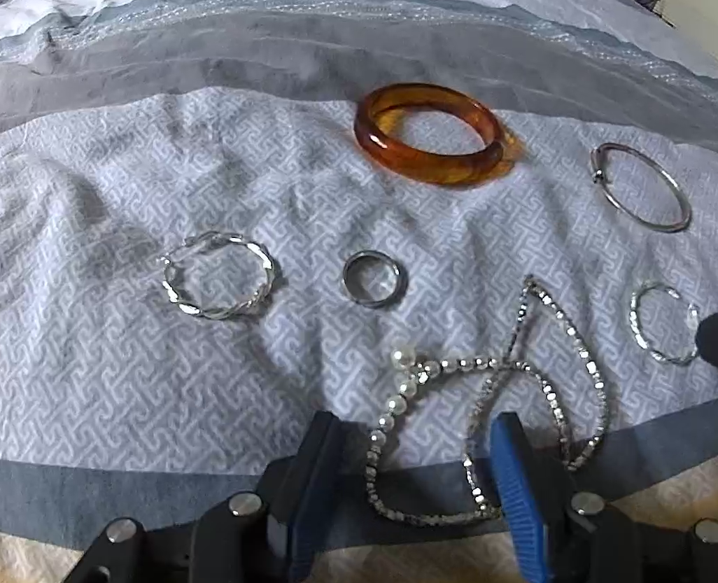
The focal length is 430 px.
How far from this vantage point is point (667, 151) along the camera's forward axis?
0.226 metres

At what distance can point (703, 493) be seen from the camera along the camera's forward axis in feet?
0.348

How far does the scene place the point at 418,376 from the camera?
0.421ft

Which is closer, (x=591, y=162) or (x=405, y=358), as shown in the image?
(x=405, y=358)

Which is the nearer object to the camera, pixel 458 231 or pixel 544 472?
pixel 544 472

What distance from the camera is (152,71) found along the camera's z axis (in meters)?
0.214

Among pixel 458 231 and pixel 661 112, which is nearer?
pixel 458 231

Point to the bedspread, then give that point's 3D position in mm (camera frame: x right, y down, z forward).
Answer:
(73, 134), at (-154, -83, 180)

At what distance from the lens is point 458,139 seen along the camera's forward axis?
202 millimetres

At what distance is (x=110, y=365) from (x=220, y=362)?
0.037m

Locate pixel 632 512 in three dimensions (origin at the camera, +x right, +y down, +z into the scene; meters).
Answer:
(0.088, 0.073, 0.106)

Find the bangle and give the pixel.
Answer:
(432, 144)

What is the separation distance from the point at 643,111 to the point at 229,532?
358mm

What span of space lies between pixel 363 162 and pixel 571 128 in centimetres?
13.7

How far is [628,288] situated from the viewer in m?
0.156

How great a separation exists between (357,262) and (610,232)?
12.0 cm

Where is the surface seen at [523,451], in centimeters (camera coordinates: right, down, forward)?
(3.9, 3.8, 9.2)

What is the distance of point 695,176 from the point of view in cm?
21.6

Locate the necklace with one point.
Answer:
[486,399]

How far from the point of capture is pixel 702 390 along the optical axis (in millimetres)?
130
